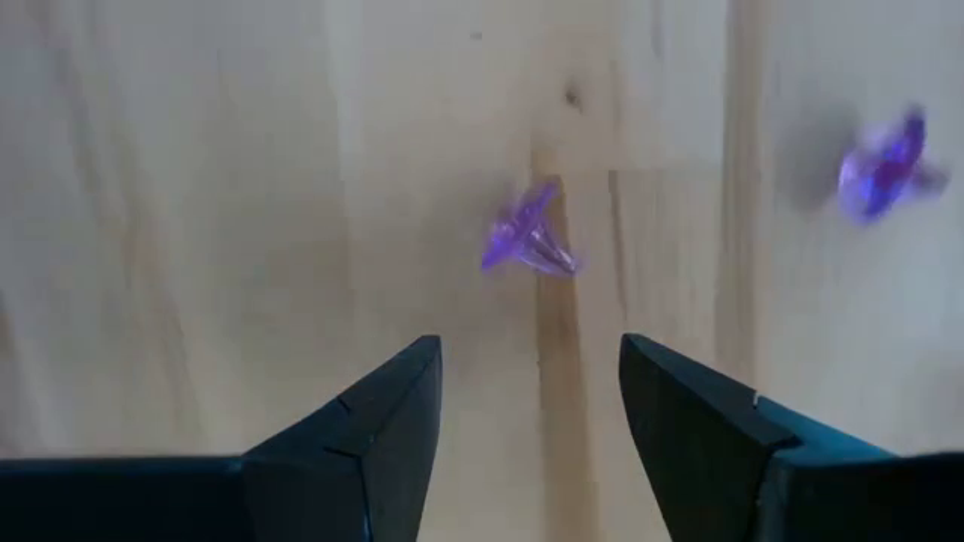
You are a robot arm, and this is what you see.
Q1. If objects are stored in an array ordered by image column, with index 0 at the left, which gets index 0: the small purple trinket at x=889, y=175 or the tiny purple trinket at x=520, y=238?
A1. the tiny purple trinket

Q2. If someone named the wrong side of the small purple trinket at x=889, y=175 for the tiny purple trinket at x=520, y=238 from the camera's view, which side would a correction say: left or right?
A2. left

